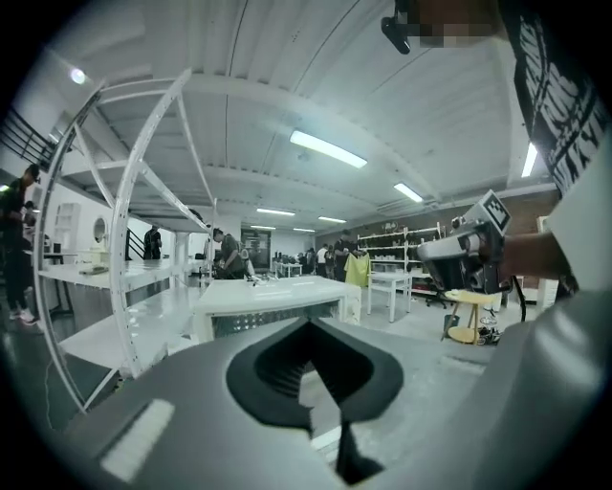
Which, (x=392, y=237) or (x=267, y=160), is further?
(x=392, y=237)

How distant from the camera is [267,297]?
310 mm

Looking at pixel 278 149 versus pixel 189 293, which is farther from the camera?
pixel 278 149

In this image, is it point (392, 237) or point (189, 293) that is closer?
point (189, 293)

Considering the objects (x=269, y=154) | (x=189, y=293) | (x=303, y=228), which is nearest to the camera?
(x=189, y=293)

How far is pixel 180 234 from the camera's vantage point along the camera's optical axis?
174.8 cm

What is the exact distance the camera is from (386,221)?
15.027 feet

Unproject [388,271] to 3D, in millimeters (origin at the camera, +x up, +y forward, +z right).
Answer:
(-803, 4177, 2602)

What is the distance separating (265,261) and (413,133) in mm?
5486

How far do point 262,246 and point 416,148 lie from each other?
17.363 ft

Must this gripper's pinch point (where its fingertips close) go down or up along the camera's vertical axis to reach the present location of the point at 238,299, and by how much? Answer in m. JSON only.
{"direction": "down", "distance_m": 0.059}

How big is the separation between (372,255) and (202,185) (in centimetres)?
499.3

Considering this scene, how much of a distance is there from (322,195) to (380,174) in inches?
66.43

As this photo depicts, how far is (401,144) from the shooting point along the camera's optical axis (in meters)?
1.772

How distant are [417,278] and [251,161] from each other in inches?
204.00

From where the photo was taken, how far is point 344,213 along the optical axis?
5.297 m

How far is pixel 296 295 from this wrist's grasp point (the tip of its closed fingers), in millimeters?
236

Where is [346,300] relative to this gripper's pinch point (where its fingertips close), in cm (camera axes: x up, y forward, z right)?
(-9.6, 26.7, 10.2)

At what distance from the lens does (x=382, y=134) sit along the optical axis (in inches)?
65.62

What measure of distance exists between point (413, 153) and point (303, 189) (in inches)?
98.90

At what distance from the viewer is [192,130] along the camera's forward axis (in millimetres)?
1415

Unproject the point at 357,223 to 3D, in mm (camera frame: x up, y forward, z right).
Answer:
(883, 5391, 1962)

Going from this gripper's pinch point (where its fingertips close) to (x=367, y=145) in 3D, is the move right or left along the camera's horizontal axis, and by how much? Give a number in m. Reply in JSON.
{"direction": "right", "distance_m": 0.969}

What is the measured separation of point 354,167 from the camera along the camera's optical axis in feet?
8.522

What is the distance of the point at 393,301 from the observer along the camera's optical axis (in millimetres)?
2048

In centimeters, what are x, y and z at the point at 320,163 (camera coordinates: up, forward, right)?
(161.2, 255.7, 27.2)

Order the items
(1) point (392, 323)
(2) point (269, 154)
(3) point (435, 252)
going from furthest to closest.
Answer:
(2) point (269, 154) → (1) point (392, 323) → (3) point (435, 252)
